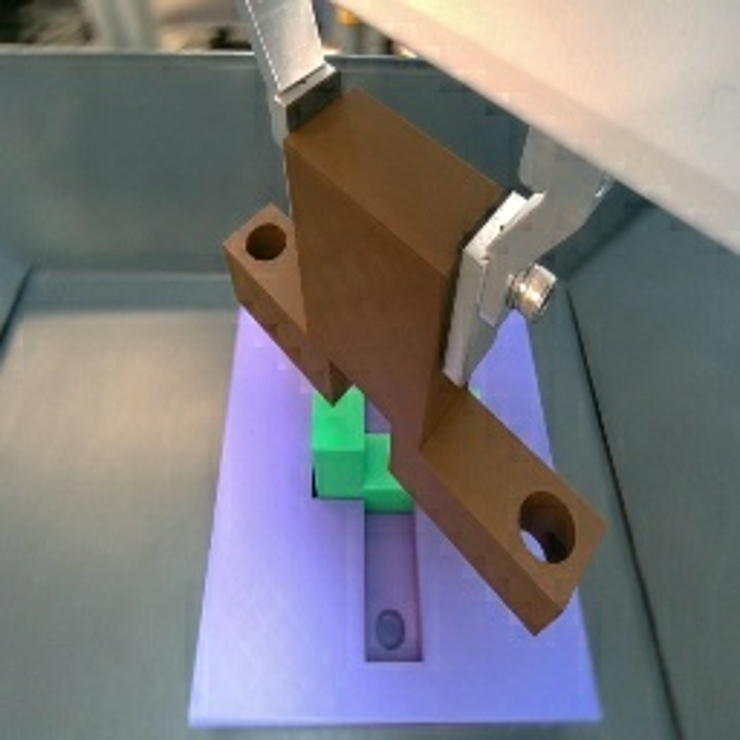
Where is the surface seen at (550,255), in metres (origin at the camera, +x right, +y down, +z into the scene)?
(0.182, -0.082, 0.432)

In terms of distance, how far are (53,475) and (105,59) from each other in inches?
9.56

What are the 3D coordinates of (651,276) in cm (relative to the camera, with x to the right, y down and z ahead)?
(24.6, -6.0, 37.9)

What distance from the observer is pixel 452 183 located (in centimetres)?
12.4

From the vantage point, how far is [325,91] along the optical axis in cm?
13.7

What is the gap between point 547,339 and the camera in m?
0.421

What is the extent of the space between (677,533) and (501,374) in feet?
0.486

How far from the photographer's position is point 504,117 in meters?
0.365

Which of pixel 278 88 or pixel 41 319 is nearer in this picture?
pixel 278 88

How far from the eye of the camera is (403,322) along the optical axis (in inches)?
5.19

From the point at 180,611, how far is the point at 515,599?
0.248m

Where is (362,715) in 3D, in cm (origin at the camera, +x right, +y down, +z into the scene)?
(0.1, 14.3, 24.6)

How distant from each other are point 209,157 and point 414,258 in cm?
31.7

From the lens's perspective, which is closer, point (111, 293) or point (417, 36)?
point (417, 36)

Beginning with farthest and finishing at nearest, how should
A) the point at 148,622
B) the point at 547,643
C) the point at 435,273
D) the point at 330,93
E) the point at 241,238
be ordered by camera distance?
the point at 148,622 > the point at 547,643 > the point at 241,238 > the point at 330,93 > the point at 435,273

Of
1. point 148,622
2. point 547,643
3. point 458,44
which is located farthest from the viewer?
point 148,622

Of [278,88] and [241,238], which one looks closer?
[278,88]

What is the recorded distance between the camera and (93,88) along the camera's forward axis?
1.124 feet

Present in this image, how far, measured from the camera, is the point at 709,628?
11.46 inches

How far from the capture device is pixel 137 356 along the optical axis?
399 mm

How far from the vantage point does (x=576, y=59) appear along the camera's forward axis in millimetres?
65

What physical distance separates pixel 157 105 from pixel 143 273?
0.134 metres
